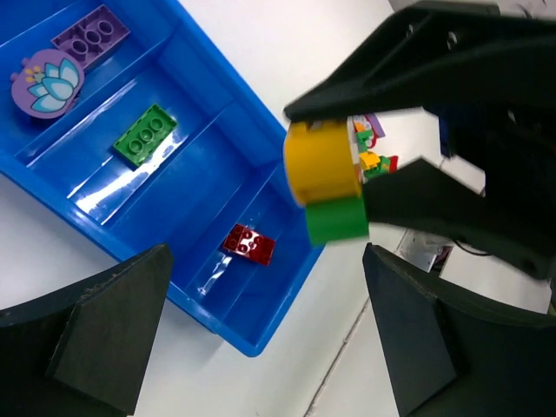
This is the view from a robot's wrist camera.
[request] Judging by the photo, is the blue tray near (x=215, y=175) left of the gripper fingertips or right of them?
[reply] left
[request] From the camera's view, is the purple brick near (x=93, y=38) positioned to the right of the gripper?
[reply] no
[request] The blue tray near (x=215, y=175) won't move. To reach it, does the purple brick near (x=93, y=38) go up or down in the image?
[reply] down
